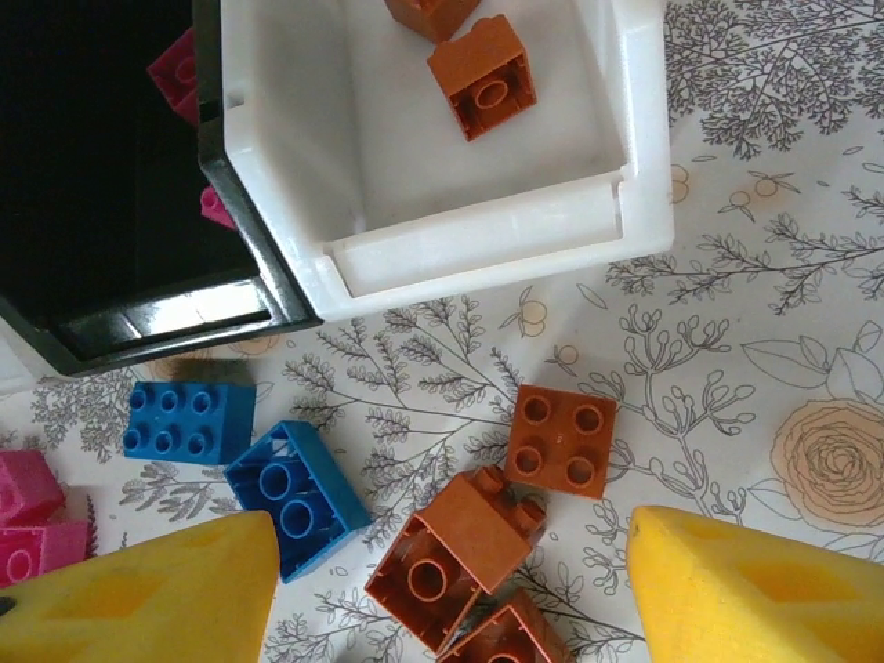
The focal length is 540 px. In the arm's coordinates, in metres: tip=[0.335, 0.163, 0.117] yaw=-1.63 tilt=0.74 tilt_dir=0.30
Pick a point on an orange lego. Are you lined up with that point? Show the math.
Orange lego: pixel (517, 634)
Spot straight below the gripper: (531, 503)
Error right in the picture ≈ -0.008 m
Error up in the picture ≈ -0.040 m
Picture right, in the arm's axes = (cos(yaw), sin(yaw)) = (cos(-1.63), sin(-1.63)) = (-0.059, -0.998)
Picture up, in the arm's axes = (-sin(yaw), cos(yaw)) = (0.998, -0.059)
Move = error right * picture right + error up * picture up = -0.008 * (-0.059, -0.998) + (-0.040) * (0.998, -0.059) = (-0.039, 0.010) m
Goal = tip + move = (0.335, 0.163) + (-0.039, 0.010) = (0.296, 0.173) m
Distance to move = sqrt((-0.039)^2 + 0.010^2) = 0.040 m
Lined up (within 0.02 m)? 0.040 >= 0.02, so no
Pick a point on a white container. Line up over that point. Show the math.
White container: pixel (388, 213)
Spot straight below the gripper: (531, 503)
Error right in the picture ≈ -0.055 m
Error up in the picture ≈ 0.113 m
Picture right, in the arm's axes = (cos(yaw), sin(yaw)) = (cos(-1.63), sin(-1.63)) = (-0.059, -0.998)
Picture up, in the arm's axes = (-sin(yaw), cos(yaw)) = (0.998, -0.059)
Move = error right * picture right + error up * picture up = -0.055 * (-0.059, -0.998) + 0.113 * (0.998, -0.059) = (0.116, 0.048) m
Goal = tip + move = (0.335, 0.163) + (0.116, 0.048) = (0.451, 0.211) m
Distance to move = sqrt(0.116^2 + 0.048^2) = 0.126 m
Lined up to begin with (within 0.02 m)? 0.126 >= 0.02, so no
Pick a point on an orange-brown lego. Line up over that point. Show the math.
Orange-brown lego: pixel (479, 69)
Spot straight below the gripper: (531, 503)
Error right in the picture ≈ -0.007 m
Error up in the picture ≈ 0.146 m
Picture right, in the arm's axes = (cos(yaw), sin(yaw)) = (cos(-1.63), sin(-1.63)) = (-0.059, -0.998)
Picture up, in the arm's axes = (-sin(yaw), cos(yaw)) = (0.998, -0.059)
Move = error right * picture right + error up * picture up = -0.007 * (-0.059, -0.998) + 0.146 * (0.998, -0.059) = (0.146, -0.002) m
Goal = tip + move = (0.335, 0.163) + (0.146, -0.002) = (0.481, 0.161) m
Distance to move = sqrt(0.146^2 + (-0.002)^2) = 0.146 m
Lined up to begin with (within 0.02 m)? 0.146 >= 0.02, so no
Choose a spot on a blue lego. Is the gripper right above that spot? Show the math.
Blue lego: pixel (183, 421)
Spot straight below the gripper: (531, 503)
Error right in the picture ≈ -0.138 m
Error up in the picture ≈ 0.031 m
Picture right, in the arm's axes = (cos(yaw), sin(yaw)) = (cos(-1.63), sin(-1.63)) = (-0.059, -0.998)
Picture up, in the arm's axes = (-sin(yaw), cos(yaw)) = (0.998, -0.059)
Move = error right * picture right + error up * picture up = -0.138 * (-0.059, -0.998) + 0.031 * (0.998, -0.059) = (0.039, 0.136) m
Goal = tip + move = (0.335, 0.163) + (0.039, 0.136) = (0.374, 0.299) m
Distance to move = sqrt(0.039^2 + 0.136^2) = 0.141 m
Lined up (within 0.02 m)? 0.141 >= 0.02, so no
